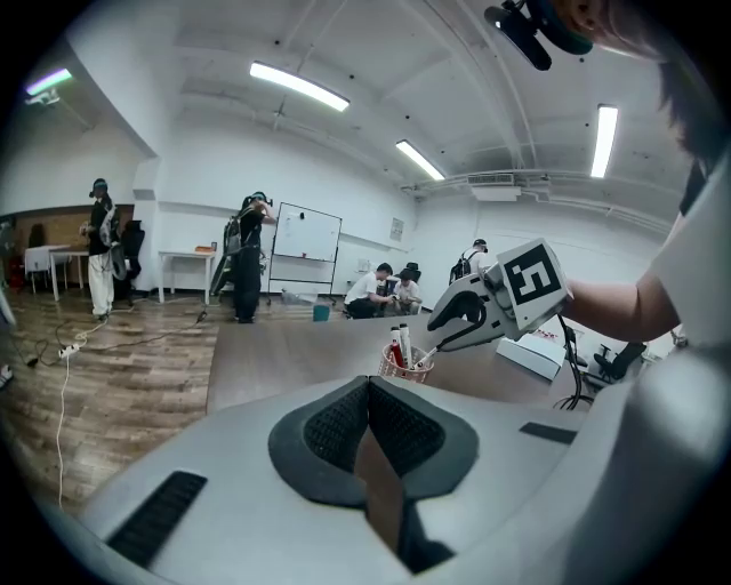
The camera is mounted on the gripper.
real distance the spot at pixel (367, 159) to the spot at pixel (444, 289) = 3.37 m.
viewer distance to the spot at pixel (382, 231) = 3.97 m.
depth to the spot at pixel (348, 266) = 3.70 m.
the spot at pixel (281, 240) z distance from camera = 2.65 m.
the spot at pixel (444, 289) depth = 3.95 m.
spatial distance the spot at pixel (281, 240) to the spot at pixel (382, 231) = 2.30 m.
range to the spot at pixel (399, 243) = 4.40 m.
